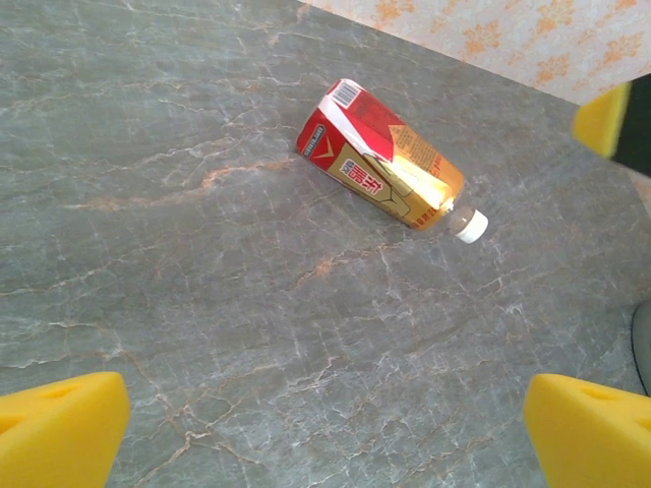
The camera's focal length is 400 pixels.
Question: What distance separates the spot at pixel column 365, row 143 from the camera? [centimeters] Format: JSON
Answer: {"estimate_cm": 32.0}

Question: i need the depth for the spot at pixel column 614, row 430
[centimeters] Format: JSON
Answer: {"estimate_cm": 6.7}

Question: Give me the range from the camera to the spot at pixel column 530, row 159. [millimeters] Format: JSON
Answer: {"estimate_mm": 530}

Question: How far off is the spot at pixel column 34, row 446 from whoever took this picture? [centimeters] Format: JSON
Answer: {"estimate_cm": 6.6}

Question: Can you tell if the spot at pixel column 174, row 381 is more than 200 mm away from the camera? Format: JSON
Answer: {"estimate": true}

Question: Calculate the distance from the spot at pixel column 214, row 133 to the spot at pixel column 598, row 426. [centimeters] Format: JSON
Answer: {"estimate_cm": 32.5}

